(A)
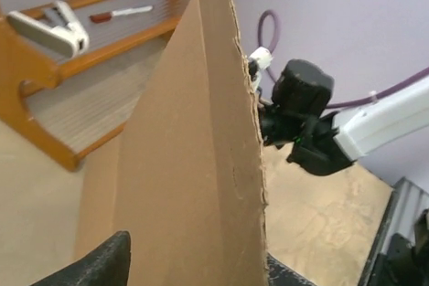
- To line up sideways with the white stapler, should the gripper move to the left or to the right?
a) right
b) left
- b
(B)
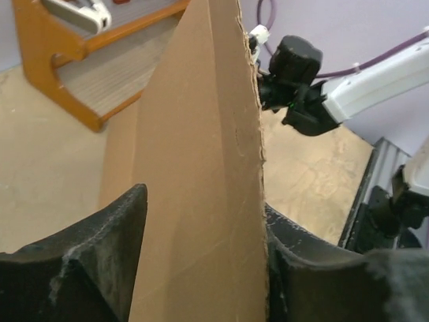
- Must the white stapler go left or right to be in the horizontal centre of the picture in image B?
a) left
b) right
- b
